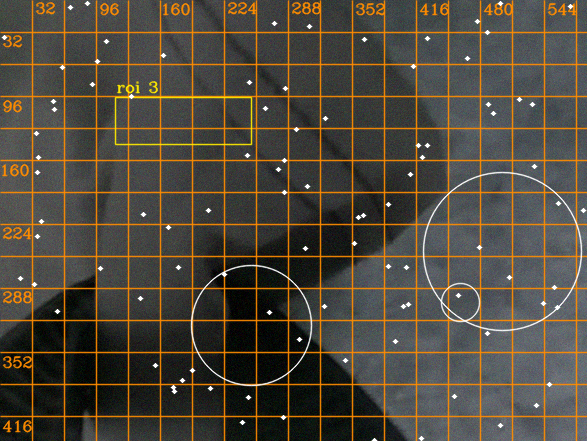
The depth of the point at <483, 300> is 174 mm.
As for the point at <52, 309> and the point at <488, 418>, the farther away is the point at <488, 418>.
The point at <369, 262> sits 179 mm from the camera.
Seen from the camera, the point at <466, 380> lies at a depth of 183 mm.
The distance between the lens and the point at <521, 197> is 165 mm.
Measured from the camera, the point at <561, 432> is 181 mm away.
